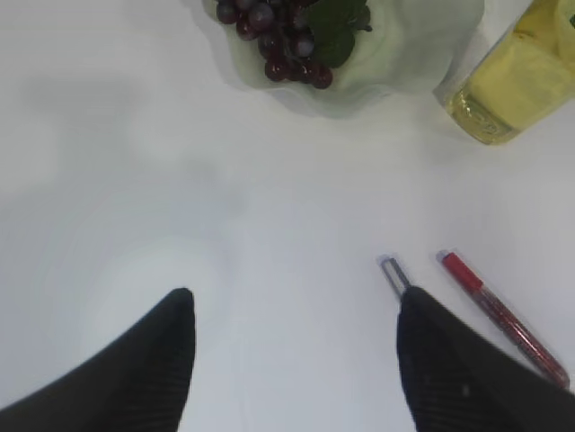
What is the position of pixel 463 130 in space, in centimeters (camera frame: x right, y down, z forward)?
(15.0, -6.1, 38.0)

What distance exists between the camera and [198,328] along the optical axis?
0.353 metres

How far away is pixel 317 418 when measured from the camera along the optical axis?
339mm

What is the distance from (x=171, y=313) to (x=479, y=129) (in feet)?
1.087

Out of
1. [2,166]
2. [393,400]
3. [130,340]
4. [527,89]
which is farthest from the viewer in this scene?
[2,166]

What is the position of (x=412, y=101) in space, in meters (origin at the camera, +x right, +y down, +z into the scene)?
(0.109, -0.087, 0.386)

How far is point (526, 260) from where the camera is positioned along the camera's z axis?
35.8 cm

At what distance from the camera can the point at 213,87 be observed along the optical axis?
0.391 meters

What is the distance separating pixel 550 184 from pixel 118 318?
369mm

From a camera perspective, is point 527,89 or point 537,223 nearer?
point 527,89

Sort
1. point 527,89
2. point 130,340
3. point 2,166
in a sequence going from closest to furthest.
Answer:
point 130,340 → point 527,89 → point 2,166

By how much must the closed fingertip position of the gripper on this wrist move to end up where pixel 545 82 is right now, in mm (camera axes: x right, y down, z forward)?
(156, -105, 153)

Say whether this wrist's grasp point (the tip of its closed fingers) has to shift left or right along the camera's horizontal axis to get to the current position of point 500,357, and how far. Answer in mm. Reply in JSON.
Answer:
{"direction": "right", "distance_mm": 38}

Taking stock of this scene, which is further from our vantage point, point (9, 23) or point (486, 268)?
point (9, 23)

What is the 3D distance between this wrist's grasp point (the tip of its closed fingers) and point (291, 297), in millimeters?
240

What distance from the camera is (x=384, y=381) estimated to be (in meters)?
0.343

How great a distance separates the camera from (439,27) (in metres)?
0.362

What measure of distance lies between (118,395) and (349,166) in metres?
0.320

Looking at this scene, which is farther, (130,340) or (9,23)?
(9,23)

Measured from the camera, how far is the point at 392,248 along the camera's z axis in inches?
14.25

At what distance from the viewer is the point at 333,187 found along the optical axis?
0.372 meters

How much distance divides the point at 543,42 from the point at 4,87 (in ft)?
1.381

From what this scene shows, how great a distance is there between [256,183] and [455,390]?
301 millimetres

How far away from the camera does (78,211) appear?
37.3cm

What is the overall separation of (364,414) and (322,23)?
0.971 feet

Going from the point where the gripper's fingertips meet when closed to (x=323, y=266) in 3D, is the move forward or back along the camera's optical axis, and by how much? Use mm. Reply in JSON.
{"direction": "forward", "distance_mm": 240}

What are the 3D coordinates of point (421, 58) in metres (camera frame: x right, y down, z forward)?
(0.109, -0.116, 0.361)
